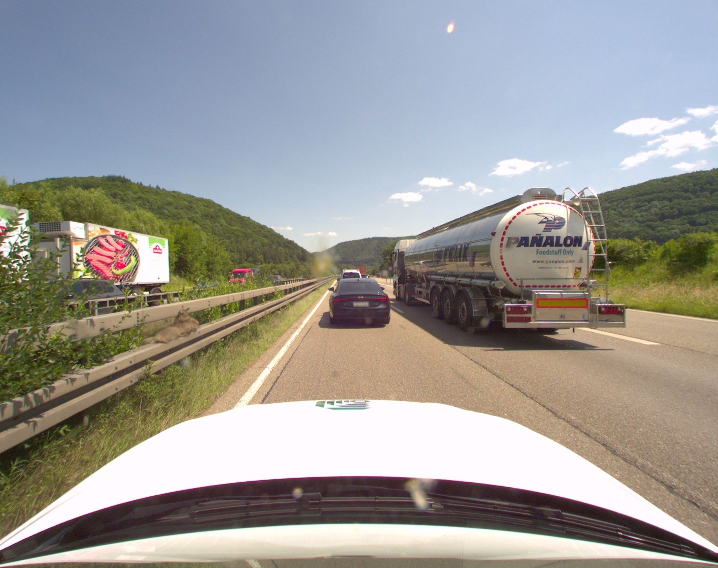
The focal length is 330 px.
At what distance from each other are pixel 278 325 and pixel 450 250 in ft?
18.5

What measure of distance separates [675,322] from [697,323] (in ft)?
1.53

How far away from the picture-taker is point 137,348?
378cm

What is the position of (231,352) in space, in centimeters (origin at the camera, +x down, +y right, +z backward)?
(116, -220, -563)

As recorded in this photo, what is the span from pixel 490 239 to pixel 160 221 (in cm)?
5445

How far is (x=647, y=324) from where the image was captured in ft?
33.8

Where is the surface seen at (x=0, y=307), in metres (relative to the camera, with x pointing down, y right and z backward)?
(0.18, -2.72, -2.37)

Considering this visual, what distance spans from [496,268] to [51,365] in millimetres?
7430

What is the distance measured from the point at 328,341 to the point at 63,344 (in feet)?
17.8

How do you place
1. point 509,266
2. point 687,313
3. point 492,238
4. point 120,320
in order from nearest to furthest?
point 120,320
point 509,266
point 492,238
point 687,313

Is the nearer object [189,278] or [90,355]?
[90,355]

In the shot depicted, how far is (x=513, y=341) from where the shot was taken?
7421 mm

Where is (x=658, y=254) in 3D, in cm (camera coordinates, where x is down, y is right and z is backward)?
(-273, 2783, -3287)

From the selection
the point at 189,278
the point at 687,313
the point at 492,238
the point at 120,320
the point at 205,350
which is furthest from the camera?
the point at 189,278

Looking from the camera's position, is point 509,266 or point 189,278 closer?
point 509,266

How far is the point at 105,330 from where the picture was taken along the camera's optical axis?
319cm

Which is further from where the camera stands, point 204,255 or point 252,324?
point 204,255

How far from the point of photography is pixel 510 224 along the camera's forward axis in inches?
291

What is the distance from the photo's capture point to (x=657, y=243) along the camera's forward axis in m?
34.4

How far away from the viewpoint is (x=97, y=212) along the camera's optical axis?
1243 inches

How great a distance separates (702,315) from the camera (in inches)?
497

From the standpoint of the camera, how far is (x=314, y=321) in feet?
36.1

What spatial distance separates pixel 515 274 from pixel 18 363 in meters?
7.53
